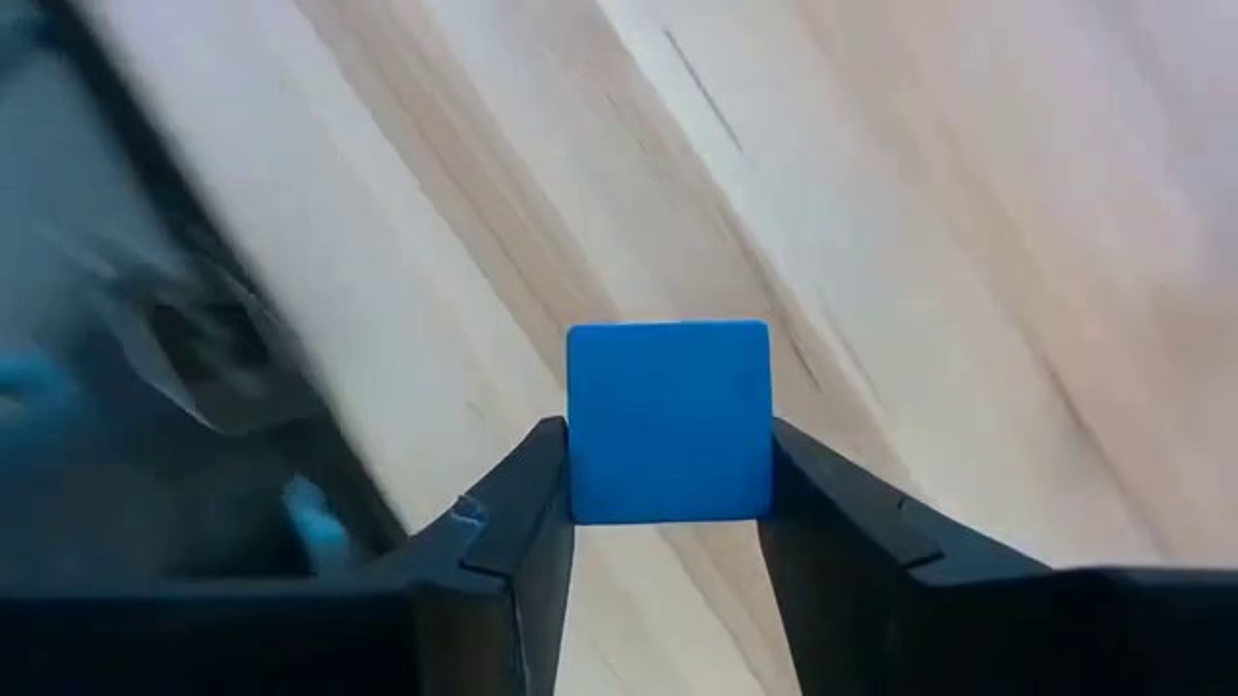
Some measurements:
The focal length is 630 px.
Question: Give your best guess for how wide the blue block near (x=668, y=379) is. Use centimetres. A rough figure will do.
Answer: 3 cm

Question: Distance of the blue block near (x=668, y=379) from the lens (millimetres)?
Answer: 98 mm

